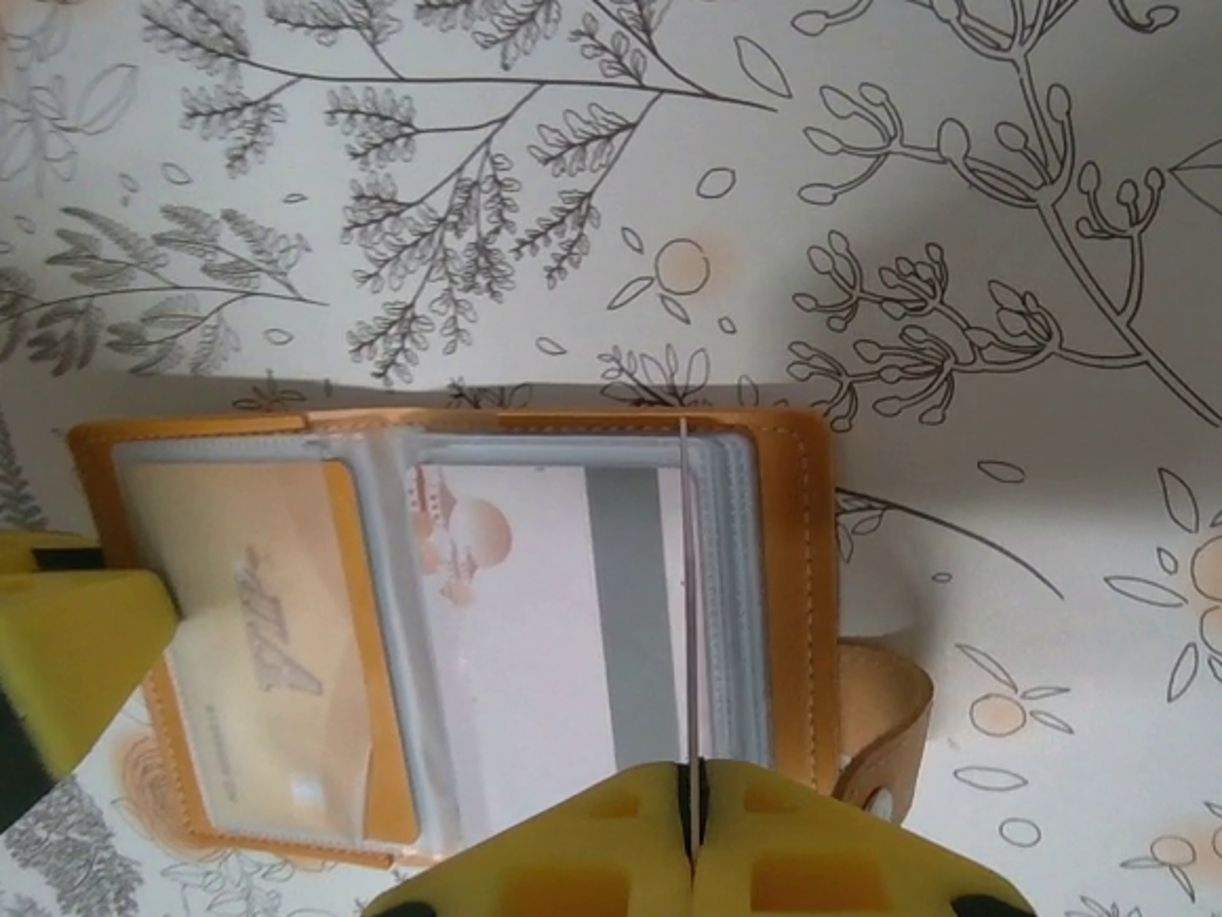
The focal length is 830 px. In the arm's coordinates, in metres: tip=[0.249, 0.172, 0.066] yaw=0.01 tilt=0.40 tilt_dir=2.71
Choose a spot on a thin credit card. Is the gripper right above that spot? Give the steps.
Thin credit card: pixel (690, 597)
Going straight down, the gripper lands at: (792, 629)
Gap right in the picture ≈ -0.016 m
Gap up in the picture ≈ 0.005 m
Picture right, in the arm's axes = (cos(yaw), sin(yaw)) = (cos(0.01), sin(0.01)) = (1.000, 0.010)
Picture up, in the arm's axes = (-sin(yaw), cos(yaw)) = (-0.010, 1.000)
Move = gap right × picture right + gap up × picture up = -0.016 × (1.000, 0.010) + 0.005 × (-0.010, 1.000) = (-0.016, 0.005) m
New position = tip + move = (0.249, 0.172) + (-0.016, 0.005) = (0.233, 0.177) m
Length of the move = √((-0.016)² + 0.005²) = 0.017 m
Lined up (within 0.02 m)? 0.017 < 0.02, so yes
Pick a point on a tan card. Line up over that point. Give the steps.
Tan card: pixel (274, 639)
Going straight down, the gripper lands at: (792, 629)
Gap right in the picture ≈ -0.109 m
Gap up in the picture ≈ -0.016 m
Picture right, in the arm's axes = (cos(yaw), sin(yaw)) = (cos(0.01), sin(0.01)) = (1.000, 0.010)
Picture up, in the arm's axes = (-sin(yaw), cos(yaw)) = (-0.010, 1.000)
Move = gap right × picture right + gap up × picture up = -0.109 × (1.000, 0.010) + (-0.016) × (-0.010, 1.000) = (-0.109, -0.017) m
New position = tip + move = (0.249, 0.172) + (-0.109, -0.017) = (0.140, 0.155) m
Length of the move = √((-0.109)² + (-0.017)²) = 0.110 m
Already lined up (within 0.02 m)? 0.110 ≥ 0.02, so no
